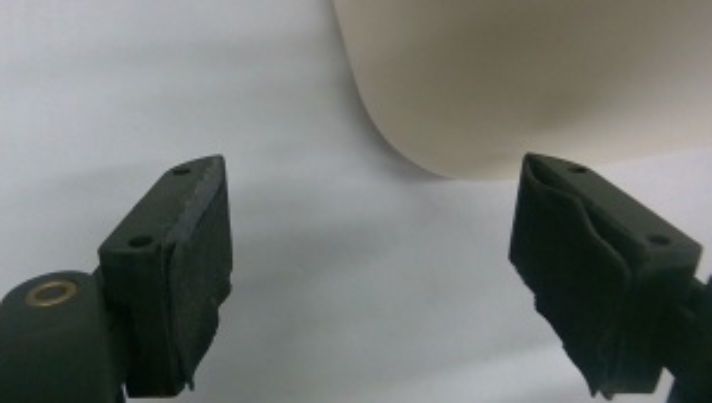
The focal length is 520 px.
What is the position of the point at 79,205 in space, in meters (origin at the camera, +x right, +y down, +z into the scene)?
(-0.071, 0.001, 0.128)

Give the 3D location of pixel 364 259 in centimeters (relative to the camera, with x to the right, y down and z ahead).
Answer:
(0.2, 1.6, 14.1)

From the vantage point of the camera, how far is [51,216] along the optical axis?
12.6 centimetres

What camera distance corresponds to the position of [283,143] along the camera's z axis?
0.144m

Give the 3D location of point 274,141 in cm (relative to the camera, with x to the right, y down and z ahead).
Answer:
(-2.3, -1.7, 14.3)

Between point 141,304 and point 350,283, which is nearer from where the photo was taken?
point 141,304

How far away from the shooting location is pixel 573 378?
147mm

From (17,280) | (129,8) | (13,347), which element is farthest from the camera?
(129,8)

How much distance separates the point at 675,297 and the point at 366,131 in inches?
3.61

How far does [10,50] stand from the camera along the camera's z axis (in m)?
0.133

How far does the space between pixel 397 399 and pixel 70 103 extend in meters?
0.117

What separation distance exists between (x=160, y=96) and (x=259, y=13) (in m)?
0.039

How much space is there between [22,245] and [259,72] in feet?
0.252

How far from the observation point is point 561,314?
92 millimetres

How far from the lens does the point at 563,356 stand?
0.147 meters

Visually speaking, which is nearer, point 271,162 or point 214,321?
point 214,321

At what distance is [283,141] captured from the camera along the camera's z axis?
144 millimetres

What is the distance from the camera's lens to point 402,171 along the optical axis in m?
0.149

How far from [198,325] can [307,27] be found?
0.101 meters

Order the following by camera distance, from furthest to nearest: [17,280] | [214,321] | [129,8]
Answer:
[129,8]
[17,280]
[214,321]

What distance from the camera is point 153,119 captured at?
137 mm

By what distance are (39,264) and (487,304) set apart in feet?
0.389

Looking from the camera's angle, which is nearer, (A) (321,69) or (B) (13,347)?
(B) (13,347)
